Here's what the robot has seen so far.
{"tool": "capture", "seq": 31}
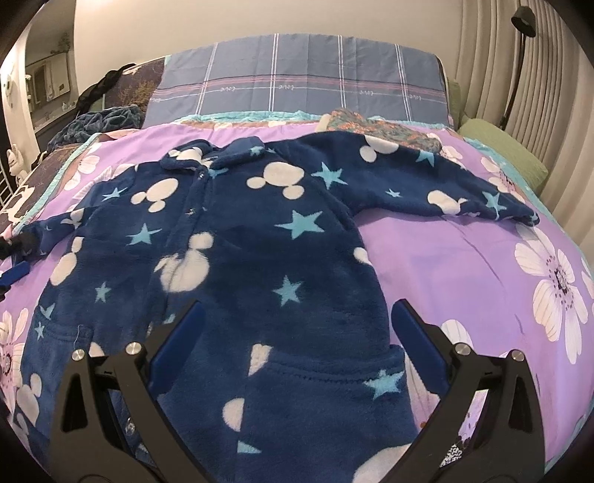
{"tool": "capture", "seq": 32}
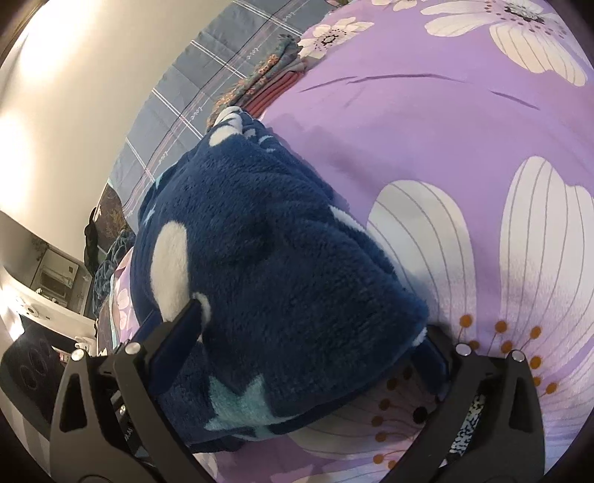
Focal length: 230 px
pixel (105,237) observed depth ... 108 centimetres
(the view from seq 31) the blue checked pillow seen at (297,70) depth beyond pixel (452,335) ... 65 centimetres
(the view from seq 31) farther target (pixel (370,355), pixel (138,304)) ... pixel (138,304)
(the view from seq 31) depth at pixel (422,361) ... 7 centimetres
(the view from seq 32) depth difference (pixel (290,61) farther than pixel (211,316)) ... 17 centimetres
